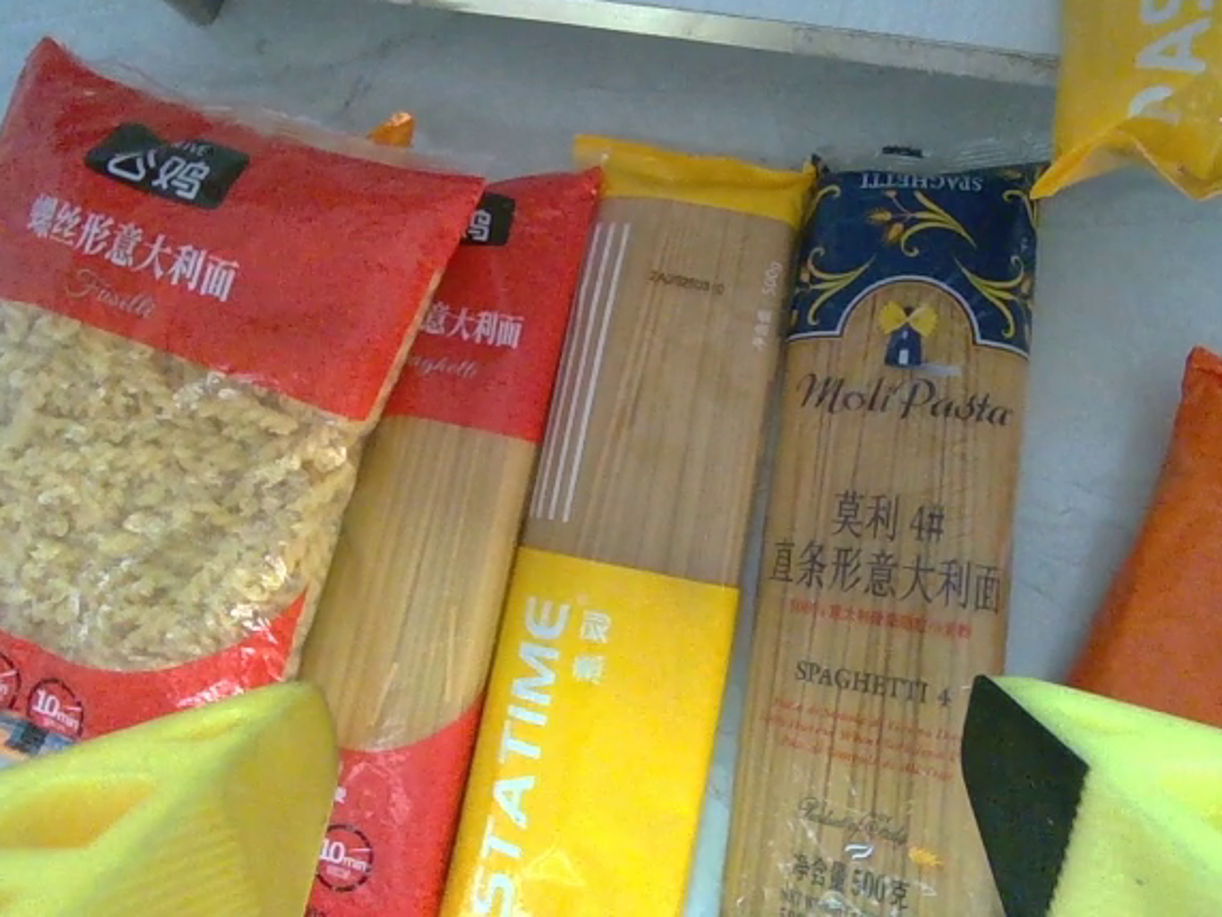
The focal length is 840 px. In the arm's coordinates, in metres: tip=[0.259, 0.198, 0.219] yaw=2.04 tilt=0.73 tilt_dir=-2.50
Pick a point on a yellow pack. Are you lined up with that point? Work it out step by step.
Yellow pack: at (1193, 7)
Going straight down, the gripper lands at: (735, 658)
Offset right in the image ≈ 0.123 m
Offset up in the image ≈ 0.155 m
Image right, in the arm's axes = (cos(yaw), sin(yaw)) = (cos(2.04), sin(2.04)) = (-0.452, 0.892)
Image up, in the arm's axes = (-sin(yaw), cos(yaw)) = (-0.892, -0.452)
Move = offset right × image right + offset up × image up = 0.123 × (-0.452, 0.892) + 0.155 × (-0.892, -0.452) = (-0.194, 0.040) m
Goal = tip + move = (0.259, 0.198) + (-0.194, 0.040) = (0.065, 0.238) m
Distance to move = √((-0.194)² + 0.040²) = 0.198 m
Lined up (within 0.02 m)? 0.198 ≥ 0.02, so no
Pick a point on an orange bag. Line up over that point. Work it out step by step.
Orange bag: at (1212, 627)
Going straight down, the gripper lands at: (735, 658)
Offset right in the image ≈ 0.136 m
Offset up in the image ≈ 0.009 m
Image right, in the arm's axes = (cos(yaw), sin(yaw)) = (cos(2.04), sin(2.04)) = (-0.452, 0.892)
Image up, in the arm's axes = (-sin(yaw), cos(yaw)) = (-0.892, -0.452)
Move = offset right × image right + offset up × image up = 0.136 × (-0.452, 0.892) + 0.009 × (-0.892, -0.452) = (-0.070, 0.117) m
Goal = tip + move = (0.259, 0.198) + (-0.070, 0.117) = (0.189, 0.315) m
Distance to move = √((-0.070)² + 0.117²) = 0.136 m
Already lined up (within 0.02 m)? 0.136 ≥ 0.02, so no
